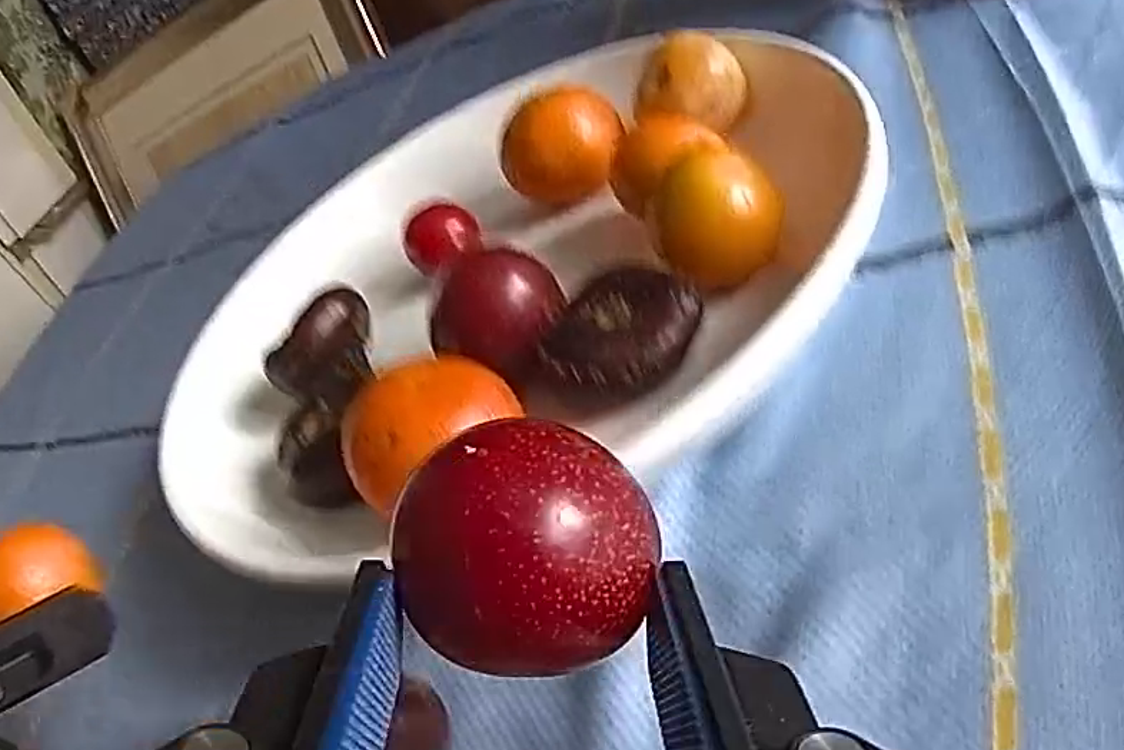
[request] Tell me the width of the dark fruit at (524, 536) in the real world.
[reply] 35 mm
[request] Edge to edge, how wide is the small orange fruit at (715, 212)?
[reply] 36 mm
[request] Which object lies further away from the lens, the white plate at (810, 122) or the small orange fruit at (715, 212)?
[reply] the white plate
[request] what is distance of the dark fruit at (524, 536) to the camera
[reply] 109 mm
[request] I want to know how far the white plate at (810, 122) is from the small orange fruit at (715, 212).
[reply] 66 mm
